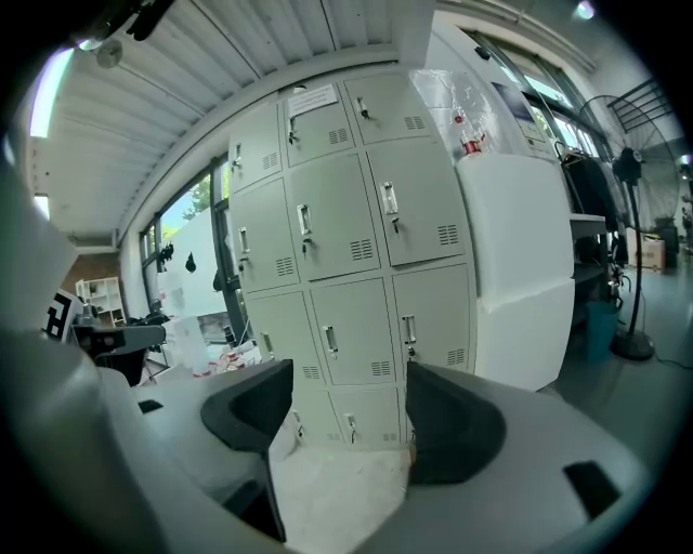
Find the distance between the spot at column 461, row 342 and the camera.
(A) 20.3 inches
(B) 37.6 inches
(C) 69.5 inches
(A)
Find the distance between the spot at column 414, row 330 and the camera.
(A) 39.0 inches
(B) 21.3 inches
(B)
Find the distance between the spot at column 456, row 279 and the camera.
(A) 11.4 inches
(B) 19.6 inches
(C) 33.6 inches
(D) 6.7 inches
(B)
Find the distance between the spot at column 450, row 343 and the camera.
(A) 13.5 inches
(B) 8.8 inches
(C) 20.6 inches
(C)
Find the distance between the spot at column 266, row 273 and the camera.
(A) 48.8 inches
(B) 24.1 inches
(B)
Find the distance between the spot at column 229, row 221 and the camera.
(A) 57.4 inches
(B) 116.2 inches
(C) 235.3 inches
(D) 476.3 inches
(A)
